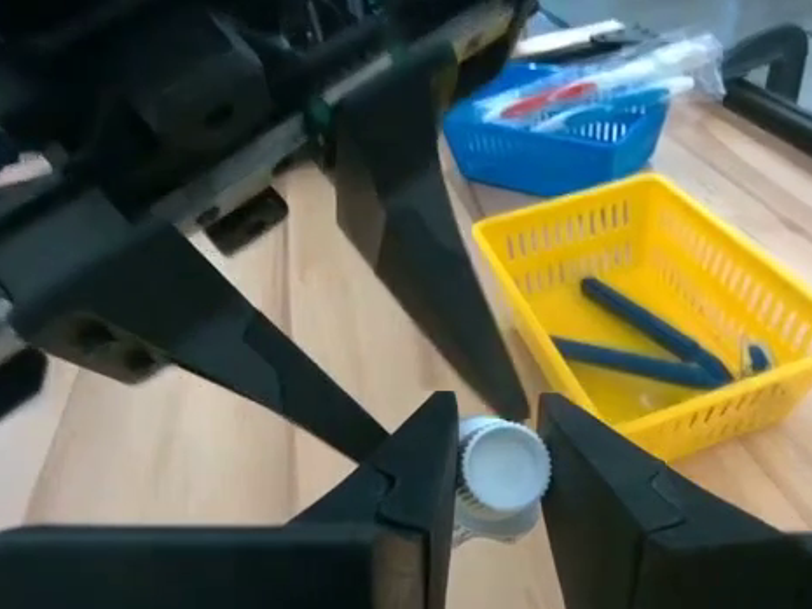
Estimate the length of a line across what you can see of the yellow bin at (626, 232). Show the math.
Physical size ≈ 16.1 cm
Edges: (522, 210), (782, 418)
Size in pixels = √((782 − 522)² + (418 − 210)²) = 333 px
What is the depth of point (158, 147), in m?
0.11
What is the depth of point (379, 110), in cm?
11.7
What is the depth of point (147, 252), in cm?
10.0
